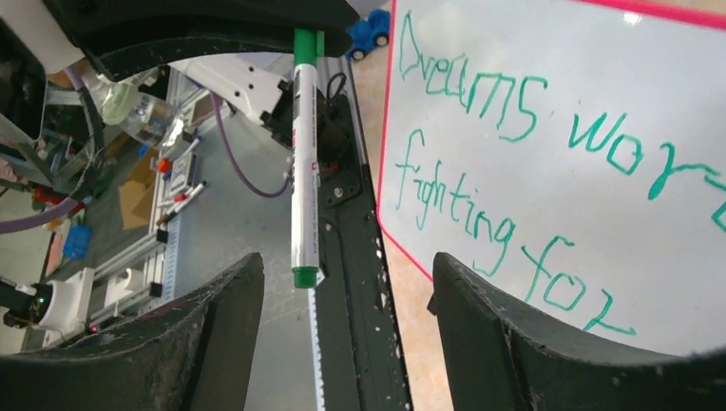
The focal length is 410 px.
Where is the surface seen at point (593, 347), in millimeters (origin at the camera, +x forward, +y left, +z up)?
(66, -37, -23)

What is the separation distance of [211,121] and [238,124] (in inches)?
4.65

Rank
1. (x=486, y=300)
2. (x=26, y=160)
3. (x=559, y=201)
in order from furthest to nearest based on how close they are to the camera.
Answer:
(x=26, y=160) → (x=559, y=201) → (x=486, y=300)

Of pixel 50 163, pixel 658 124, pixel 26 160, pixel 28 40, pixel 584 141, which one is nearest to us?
pixel 28 40

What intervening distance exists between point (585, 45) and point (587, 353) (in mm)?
235

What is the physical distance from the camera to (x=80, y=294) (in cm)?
93.3

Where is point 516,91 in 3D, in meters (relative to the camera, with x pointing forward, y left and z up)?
(0.292, -0.109, 0.081)

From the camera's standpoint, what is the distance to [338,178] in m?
0.62

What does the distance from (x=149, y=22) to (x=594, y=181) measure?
0.27 metres

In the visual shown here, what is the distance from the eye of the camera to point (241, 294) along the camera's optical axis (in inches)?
4.30

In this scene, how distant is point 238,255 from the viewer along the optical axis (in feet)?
2.33

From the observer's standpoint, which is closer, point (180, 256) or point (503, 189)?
point (503, 189)

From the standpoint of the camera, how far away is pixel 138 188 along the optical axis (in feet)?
8.00

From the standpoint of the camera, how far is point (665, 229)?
231 millimetres

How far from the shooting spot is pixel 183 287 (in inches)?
30.53

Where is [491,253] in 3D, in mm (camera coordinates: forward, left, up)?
(362, -113, -43)

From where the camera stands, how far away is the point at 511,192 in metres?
0.32

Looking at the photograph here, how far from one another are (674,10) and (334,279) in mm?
456

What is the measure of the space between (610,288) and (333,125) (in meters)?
0.43

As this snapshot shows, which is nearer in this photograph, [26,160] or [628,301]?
[628,301]

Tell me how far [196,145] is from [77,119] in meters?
3.00

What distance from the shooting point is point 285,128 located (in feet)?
1.78
